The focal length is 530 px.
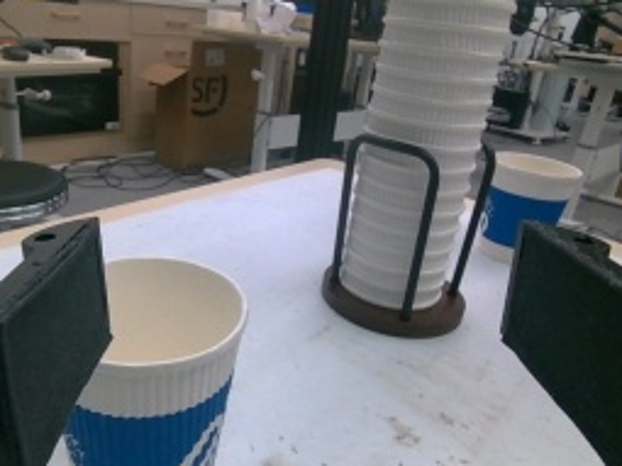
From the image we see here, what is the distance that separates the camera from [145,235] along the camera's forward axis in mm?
467

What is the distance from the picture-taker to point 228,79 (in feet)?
8.726

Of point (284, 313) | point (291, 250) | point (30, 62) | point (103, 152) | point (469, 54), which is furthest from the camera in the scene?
point (103, 152)

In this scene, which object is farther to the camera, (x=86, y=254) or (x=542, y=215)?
(x=542, y=215)

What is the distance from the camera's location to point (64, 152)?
2591mm

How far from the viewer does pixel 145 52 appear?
2763mm

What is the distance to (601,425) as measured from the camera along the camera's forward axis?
0.081 m

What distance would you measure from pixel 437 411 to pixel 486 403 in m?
0.034

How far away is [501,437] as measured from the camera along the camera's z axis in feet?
0.958

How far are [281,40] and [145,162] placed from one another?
1.074 meters

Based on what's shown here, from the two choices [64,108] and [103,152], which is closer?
[64,108]

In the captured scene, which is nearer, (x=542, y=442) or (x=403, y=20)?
(x=542, y=442)

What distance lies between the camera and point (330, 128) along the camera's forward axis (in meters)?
1.602

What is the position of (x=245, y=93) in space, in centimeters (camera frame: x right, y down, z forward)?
(-34.9, -72.5, 275.8)

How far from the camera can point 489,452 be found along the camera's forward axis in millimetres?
280

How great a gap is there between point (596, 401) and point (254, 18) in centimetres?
243.3

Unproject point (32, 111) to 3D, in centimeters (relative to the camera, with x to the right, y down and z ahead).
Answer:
(-133.2, -58.5, 242.0)

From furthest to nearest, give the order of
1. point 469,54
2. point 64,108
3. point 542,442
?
point 64,108
point 469,54
point 542,442

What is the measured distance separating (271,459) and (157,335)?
0.084 metres

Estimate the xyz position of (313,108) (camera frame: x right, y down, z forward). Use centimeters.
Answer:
(0.3, -36.3, 156.5)

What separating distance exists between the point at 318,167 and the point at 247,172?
2055 mm

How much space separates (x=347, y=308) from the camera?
0.381 metres

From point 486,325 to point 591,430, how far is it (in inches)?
13.15
